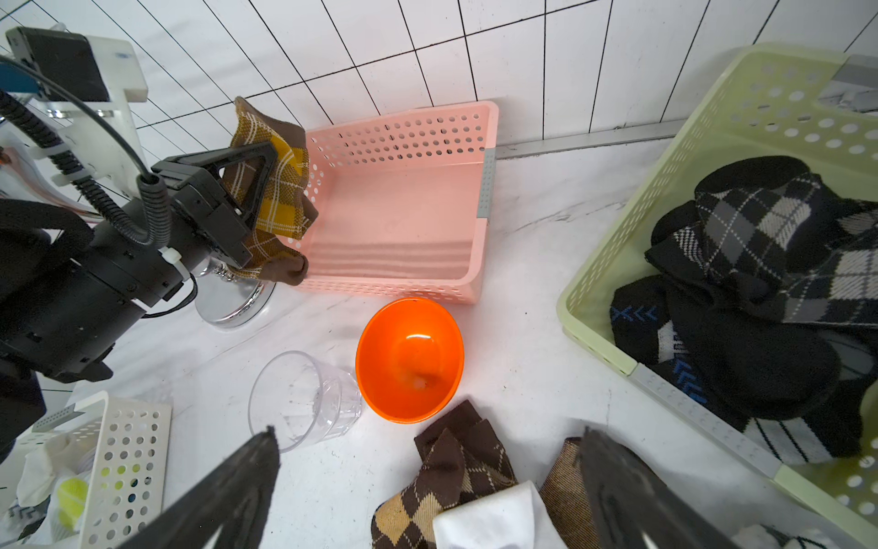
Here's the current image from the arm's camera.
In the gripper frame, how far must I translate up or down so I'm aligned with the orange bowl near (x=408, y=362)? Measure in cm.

down 14.3

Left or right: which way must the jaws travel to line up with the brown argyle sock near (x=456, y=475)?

right

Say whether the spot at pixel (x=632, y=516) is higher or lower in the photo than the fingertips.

lower

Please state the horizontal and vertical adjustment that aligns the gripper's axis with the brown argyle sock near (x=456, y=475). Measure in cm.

right 2.4; down 16.4

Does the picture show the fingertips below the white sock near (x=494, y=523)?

no

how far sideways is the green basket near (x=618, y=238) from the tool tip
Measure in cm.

right 16.7

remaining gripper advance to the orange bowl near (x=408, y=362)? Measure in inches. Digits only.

7.8

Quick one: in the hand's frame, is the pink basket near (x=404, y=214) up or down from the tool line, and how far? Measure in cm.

down 3.5

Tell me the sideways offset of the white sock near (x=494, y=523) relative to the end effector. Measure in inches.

right 2.0

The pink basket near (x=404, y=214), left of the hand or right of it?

left

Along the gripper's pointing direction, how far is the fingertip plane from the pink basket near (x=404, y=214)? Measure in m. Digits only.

0.360

